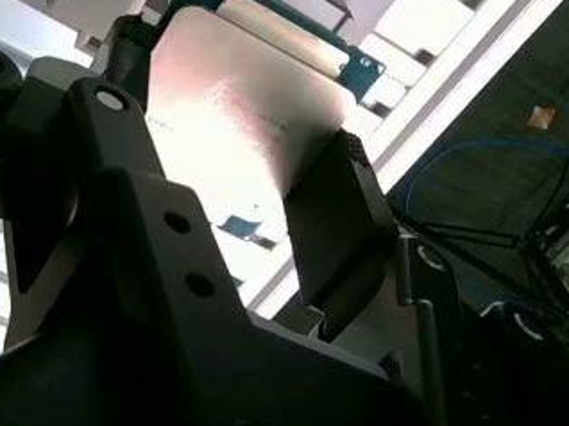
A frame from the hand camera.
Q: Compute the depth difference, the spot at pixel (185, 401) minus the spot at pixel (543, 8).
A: -334 mm
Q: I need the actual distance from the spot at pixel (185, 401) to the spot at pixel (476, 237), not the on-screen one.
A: 1441 mm
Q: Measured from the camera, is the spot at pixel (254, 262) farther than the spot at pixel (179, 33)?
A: yes
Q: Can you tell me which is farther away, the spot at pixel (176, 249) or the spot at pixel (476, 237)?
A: the spot at pixel (476, 237)
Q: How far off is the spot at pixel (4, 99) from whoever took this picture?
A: 100 mm
